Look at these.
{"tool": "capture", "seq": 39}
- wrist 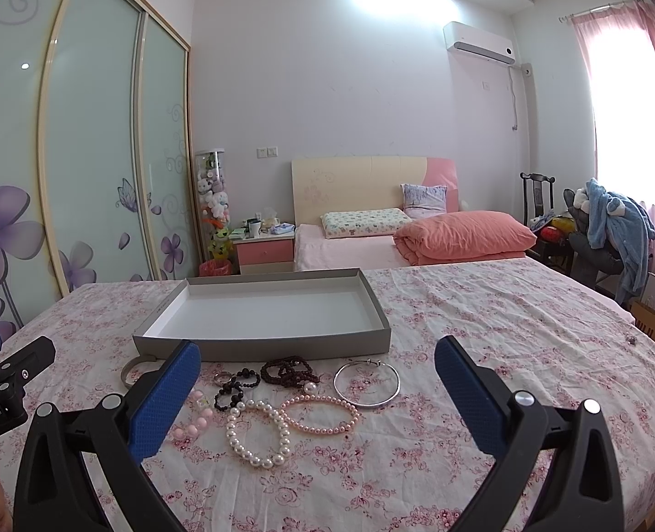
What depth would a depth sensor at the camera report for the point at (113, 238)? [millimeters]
Around 1135 millimeters.
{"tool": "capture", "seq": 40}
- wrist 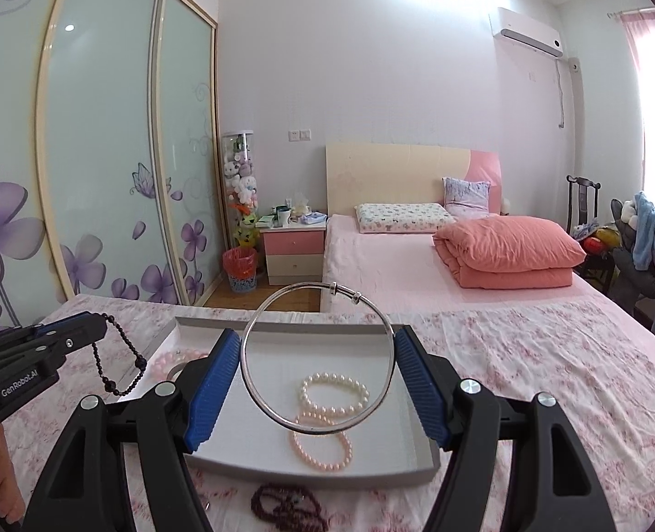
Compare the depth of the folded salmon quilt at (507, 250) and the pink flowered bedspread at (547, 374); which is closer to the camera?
The pink flowered bedspread.
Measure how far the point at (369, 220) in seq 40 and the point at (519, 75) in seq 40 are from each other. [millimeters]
Around 2094 millimeters.
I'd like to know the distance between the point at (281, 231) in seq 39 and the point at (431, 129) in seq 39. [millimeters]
Around 1635 millimeters.
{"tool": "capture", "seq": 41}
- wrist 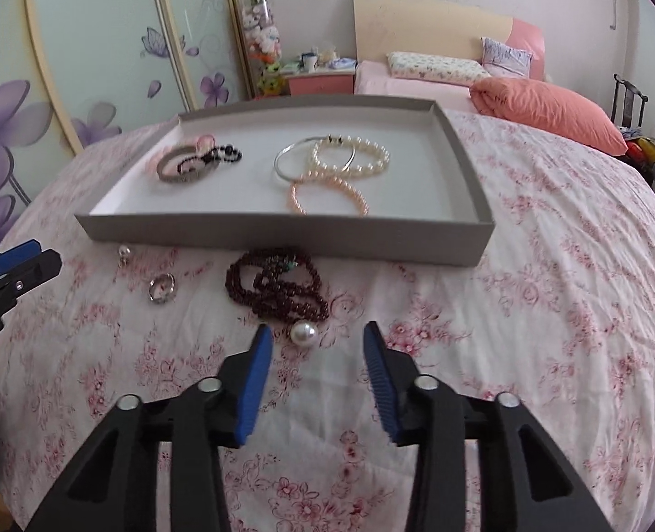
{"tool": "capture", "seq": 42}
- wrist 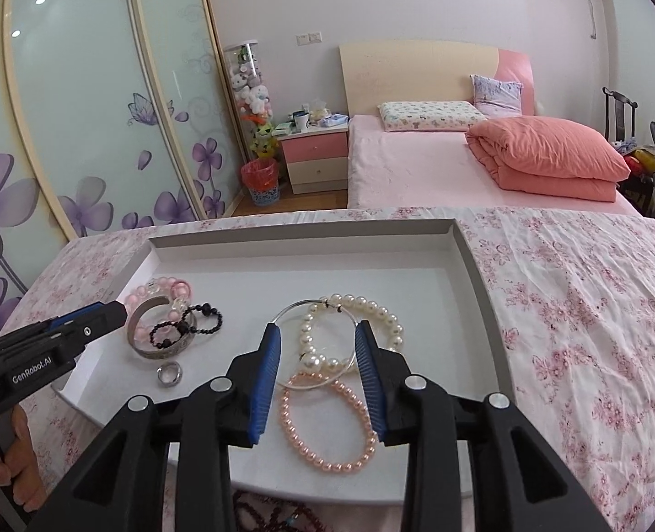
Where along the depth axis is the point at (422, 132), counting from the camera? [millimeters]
Around 1418 millimeters.
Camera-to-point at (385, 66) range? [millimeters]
Around 1540 millimeters.
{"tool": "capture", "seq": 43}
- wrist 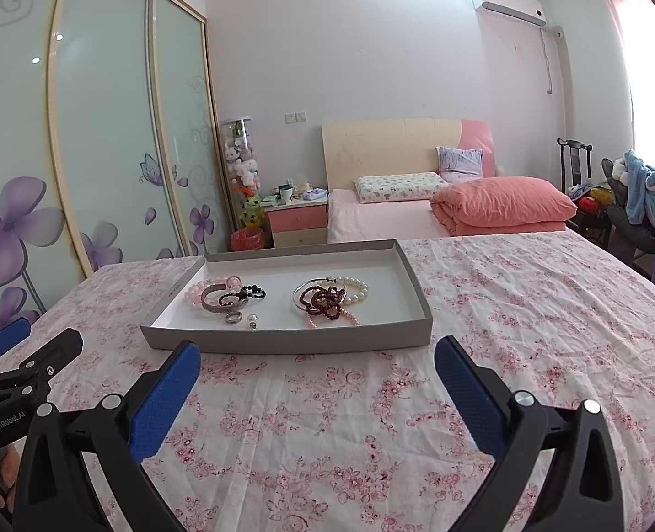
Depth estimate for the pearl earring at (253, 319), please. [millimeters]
Around 331 millimeters.
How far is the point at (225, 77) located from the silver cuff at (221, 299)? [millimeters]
Around 2331 millimeters.
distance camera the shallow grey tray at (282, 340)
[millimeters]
Around 262 millimeters.
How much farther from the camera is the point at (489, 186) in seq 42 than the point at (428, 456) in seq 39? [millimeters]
735 millimeters.
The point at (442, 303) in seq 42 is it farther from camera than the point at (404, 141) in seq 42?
Nope.
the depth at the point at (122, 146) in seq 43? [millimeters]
Around 1016 millimeters.
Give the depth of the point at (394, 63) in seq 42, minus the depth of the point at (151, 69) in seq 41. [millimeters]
609 millimeters.
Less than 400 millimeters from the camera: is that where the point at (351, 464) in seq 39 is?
Yep.
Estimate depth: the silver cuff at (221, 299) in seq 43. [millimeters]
Around 359 millimeters.
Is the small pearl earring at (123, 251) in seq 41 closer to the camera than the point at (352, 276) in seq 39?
Yep.
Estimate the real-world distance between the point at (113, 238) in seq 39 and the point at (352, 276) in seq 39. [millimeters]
Around 1312 millimeters.
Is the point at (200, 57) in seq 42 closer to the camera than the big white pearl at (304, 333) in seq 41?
Nope.
